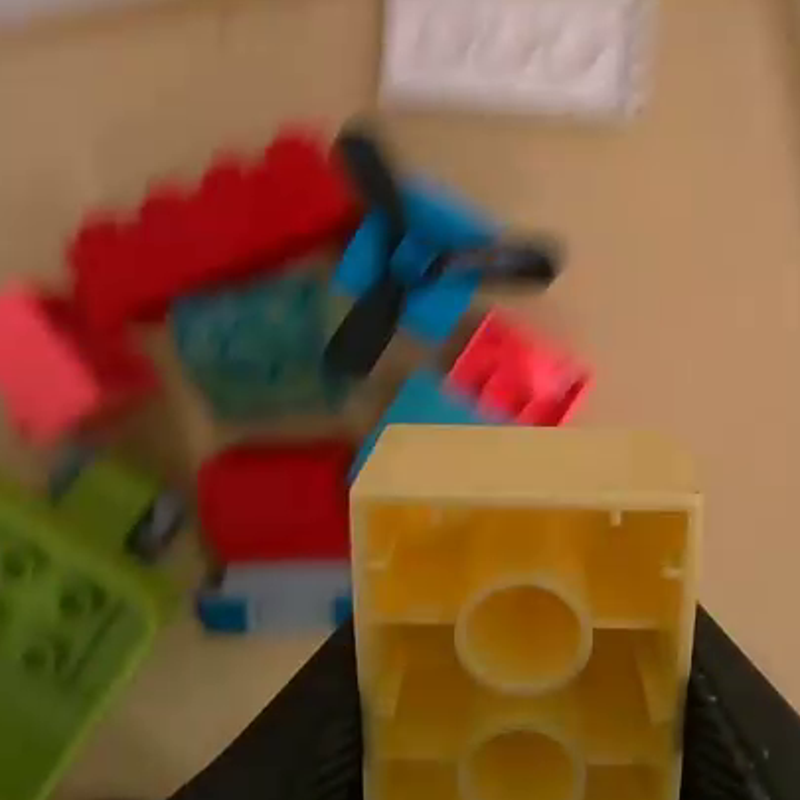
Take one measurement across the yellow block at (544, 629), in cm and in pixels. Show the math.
Actual span ≈ 3.4 cm
Opposite edges: (356, 629), (694, 629)
Span in pixels = 694 − 356 = 338 px
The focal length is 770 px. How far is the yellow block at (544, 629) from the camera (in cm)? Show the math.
Distance from the camera = focal length × actual span ÷ span in pixels = 770 × 3.4 ÷ 338 = 7.7 cm
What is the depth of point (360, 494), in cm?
7.4
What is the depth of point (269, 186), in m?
0.173
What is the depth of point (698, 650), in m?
0.077
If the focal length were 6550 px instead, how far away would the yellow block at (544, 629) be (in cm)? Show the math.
Distance from the camera = focal length × actual span ÷ span in pixels = 6550 × 3.4 ÷ 338 = 65.9 cm
